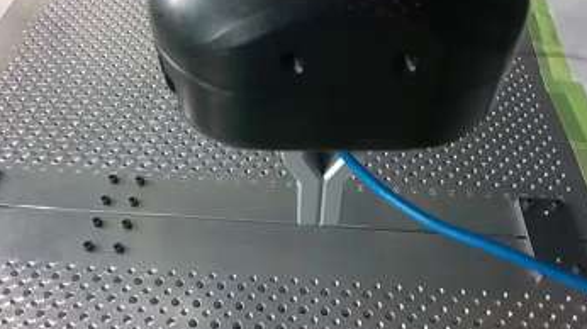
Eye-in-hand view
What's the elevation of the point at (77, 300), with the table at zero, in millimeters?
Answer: 0 mm.
